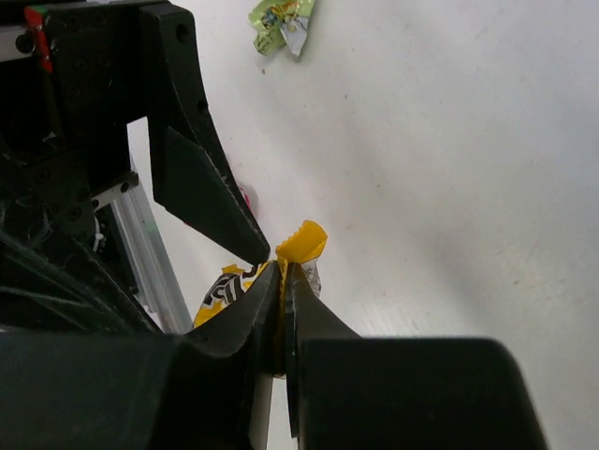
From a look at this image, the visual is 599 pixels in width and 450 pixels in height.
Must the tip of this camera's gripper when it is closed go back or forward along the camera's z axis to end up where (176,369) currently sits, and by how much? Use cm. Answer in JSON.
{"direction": "back", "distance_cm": 11.8}

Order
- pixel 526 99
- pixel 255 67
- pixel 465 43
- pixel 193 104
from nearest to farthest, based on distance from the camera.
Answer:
pixel 193 104, pixel 526 99, pixel 465 43, pixel 255 67

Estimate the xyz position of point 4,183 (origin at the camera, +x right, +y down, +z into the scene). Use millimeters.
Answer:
(-86, -14, 105)

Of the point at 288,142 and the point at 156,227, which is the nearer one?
the point at 288,142

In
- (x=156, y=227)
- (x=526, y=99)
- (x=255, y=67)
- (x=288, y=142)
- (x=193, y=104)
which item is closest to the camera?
(x=193, y=104)

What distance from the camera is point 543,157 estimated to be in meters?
0.271

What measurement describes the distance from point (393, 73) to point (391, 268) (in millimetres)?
176

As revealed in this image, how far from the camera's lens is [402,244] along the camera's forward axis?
309 mm

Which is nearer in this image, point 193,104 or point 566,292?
point 193,104

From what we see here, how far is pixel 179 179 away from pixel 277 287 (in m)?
0.096

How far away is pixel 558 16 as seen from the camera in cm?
27.7

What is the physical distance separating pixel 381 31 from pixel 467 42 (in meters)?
0.079

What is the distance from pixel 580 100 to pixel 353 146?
0.570 ft

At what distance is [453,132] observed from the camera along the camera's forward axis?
30.2cm

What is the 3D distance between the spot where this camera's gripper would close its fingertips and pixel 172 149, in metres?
0.082

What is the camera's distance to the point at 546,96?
275 mm

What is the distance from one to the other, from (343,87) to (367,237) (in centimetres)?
14.7

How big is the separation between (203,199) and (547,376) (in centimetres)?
26.1

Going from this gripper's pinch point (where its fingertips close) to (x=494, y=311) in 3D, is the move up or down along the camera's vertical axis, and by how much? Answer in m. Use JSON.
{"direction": "down", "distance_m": 0.044}

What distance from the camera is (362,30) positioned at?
0.350m

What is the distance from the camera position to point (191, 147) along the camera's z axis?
6.67 inches

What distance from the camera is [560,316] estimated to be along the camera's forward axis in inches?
10.05

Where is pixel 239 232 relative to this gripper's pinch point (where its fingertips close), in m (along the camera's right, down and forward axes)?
(-0.024, -0.015, 0.036)

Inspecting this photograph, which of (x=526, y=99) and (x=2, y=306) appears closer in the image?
(x=2, y=306)

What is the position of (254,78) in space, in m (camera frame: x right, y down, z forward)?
(-0.050, -0.167, 0.401)

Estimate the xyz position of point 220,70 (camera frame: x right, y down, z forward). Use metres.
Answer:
(-0.092, -0.186, 0.425)

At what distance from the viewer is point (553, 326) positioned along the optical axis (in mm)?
256
